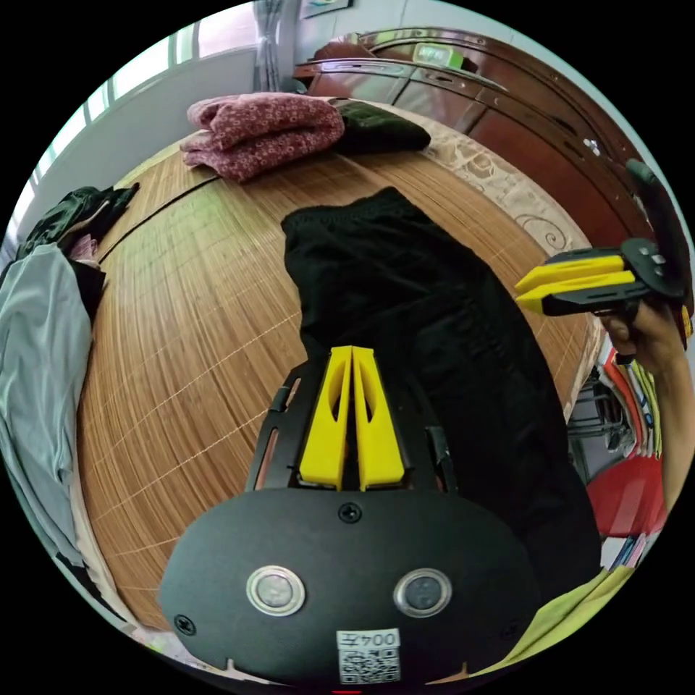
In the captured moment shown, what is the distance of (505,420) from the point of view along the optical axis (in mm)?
187

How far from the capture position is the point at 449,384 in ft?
0.655

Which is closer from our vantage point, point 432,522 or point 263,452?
point 432,522

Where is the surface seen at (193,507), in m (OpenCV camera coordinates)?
(-0.179, 0.176, 0.152)

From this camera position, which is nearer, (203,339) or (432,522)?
(432,522)

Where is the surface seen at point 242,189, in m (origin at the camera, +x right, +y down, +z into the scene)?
(-0.226, -0.346, 0.312)

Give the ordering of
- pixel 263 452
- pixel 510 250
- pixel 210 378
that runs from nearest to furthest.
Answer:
pixel 263 452, pixel 210 378, pixel 510 250

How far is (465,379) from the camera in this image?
0.201 m

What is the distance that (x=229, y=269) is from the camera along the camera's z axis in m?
0.249

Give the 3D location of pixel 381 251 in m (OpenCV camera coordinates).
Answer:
(0.039, -0.124, 0.229)

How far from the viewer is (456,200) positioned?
1.172 feet

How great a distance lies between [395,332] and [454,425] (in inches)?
4.53

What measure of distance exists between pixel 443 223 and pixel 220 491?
0.531 m

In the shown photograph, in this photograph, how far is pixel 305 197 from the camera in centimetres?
31.0

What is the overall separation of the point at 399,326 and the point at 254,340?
163 mm

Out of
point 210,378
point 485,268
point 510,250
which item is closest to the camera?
point 210,378

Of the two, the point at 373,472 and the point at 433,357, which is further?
the point at 433,357

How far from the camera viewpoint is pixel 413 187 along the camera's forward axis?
1.167ft

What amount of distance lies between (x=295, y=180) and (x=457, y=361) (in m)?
0.453

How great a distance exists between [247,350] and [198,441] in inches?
4.77

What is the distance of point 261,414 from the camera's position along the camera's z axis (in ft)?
0.647

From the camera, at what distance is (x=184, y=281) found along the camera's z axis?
23.9 cm

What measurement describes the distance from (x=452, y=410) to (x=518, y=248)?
0.423m
